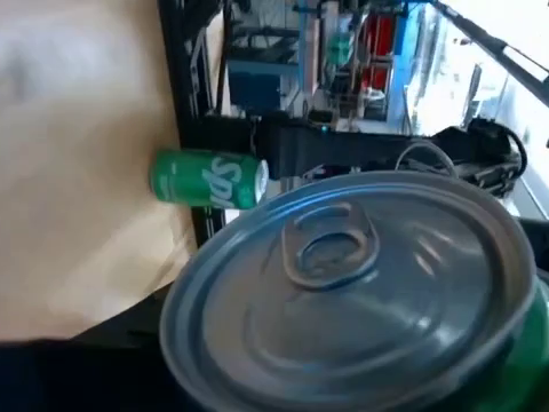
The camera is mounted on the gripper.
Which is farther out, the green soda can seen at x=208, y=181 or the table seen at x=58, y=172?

The green soda can.

